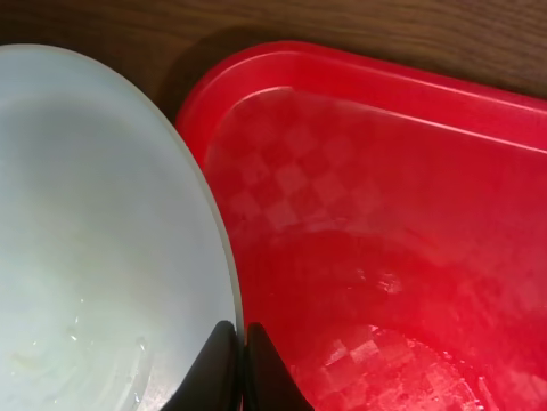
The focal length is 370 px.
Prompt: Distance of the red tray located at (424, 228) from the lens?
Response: 176 millimetres.

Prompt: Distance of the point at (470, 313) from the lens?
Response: 179 millimetres.

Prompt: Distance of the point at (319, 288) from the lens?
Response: 172 millimetres.

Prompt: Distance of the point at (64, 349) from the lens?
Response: 132 millimetres.

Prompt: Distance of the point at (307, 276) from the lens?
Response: 172 millimetres.

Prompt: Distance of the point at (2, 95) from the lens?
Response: 129 millimetres.

